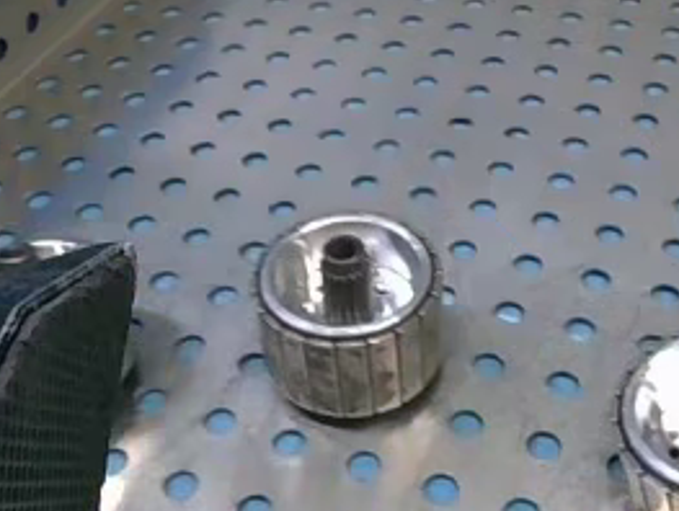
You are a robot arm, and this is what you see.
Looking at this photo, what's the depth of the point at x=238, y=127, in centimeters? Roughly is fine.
I'd say 27 cm.

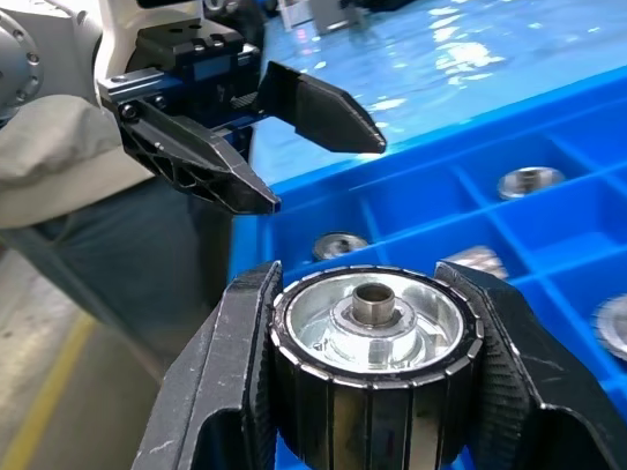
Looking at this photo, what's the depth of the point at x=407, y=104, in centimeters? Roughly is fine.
I'd say 45 cm.

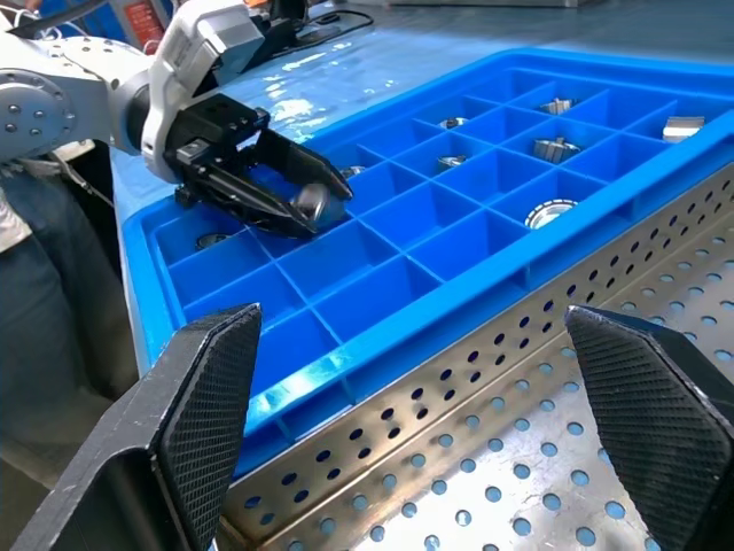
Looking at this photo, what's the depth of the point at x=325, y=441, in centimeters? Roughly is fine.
I'd say 16 cm.

